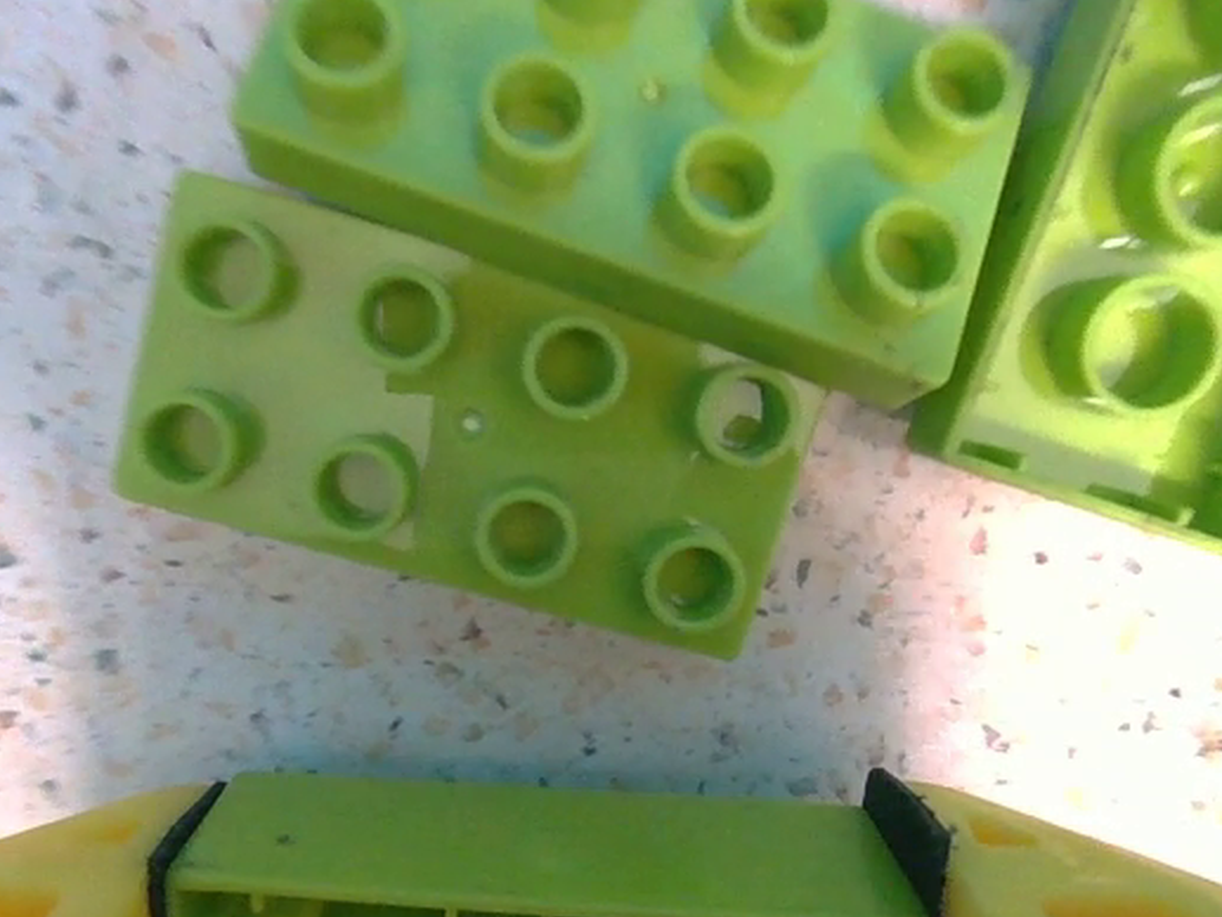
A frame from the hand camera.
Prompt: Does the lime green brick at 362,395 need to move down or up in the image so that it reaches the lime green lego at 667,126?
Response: up

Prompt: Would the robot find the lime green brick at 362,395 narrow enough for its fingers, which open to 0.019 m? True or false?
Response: false

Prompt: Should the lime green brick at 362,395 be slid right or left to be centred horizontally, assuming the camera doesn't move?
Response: right

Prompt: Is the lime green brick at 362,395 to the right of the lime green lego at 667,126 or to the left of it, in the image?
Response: left

